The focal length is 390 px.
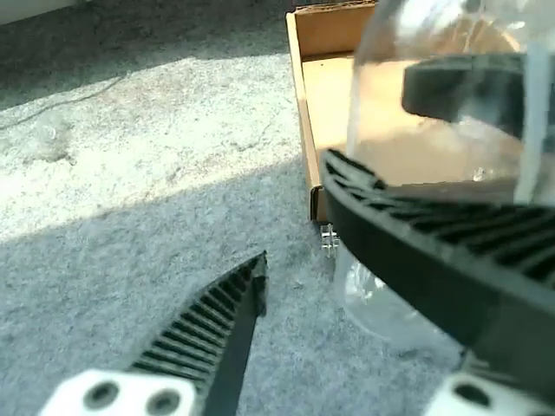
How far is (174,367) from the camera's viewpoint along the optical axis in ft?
0.28

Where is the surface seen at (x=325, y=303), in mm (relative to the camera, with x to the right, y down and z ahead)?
(28, 56, 226)

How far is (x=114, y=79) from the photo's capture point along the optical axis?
32.0 cm

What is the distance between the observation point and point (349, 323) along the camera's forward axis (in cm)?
22.0

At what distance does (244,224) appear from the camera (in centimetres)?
25.2

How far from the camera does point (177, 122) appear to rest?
11.62 inches

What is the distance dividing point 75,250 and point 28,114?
13.4 cm

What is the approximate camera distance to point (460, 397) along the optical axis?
0.07m

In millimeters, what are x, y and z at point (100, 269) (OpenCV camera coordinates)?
(-111, 39, 245)

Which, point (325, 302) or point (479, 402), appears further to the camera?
point (325, 302)

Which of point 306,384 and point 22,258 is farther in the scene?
point 22,258

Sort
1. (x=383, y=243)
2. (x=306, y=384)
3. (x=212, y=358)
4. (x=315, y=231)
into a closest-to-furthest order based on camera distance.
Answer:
(x=383, y=243) < (x=212, y=358) < (x=306, y=384) < (x=315, y=231)

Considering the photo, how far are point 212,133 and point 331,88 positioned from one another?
0.10 m

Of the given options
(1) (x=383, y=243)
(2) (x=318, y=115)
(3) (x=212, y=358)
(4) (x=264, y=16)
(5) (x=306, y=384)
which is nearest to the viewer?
(1) (x=383, y=243)

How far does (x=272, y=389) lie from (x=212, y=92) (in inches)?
8.52

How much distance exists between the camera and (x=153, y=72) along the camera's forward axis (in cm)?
32.1

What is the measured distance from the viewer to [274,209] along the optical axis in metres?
0.26

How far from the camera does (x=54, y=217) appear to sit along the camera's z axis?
265 millimetres

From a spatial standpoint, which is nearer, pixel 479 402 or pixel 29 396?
pixel 479 402

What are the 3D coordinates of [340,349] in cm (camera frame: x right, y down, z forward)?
(3.4, 7.8, 21.4)

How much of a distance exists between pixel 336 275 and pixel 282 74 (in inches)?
6.61

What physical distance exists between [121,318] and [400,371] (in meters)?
0.16

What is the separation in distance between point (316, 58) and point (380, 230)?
0.905 feet
